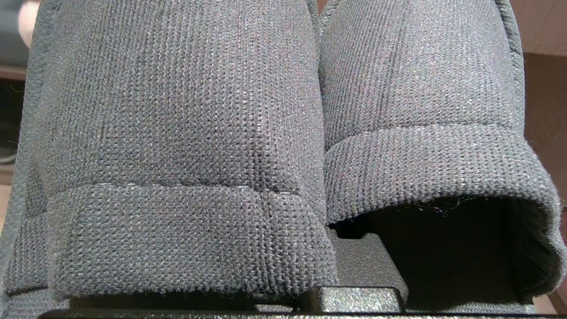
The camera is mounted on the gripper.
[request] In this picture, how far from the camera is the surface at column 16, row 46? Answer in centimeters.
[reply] approx. 63.3 cm
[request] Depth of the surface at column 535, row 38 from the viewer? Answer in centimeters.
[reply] approx. 49.8 cm
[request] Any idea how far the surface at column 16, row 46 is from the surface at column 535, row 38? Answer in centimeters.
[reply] approx. 105.0 cm
